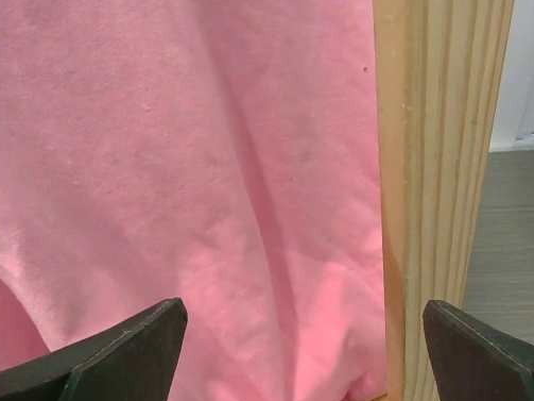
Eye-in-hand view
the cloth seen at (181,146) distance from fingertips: 11.2 centimeters
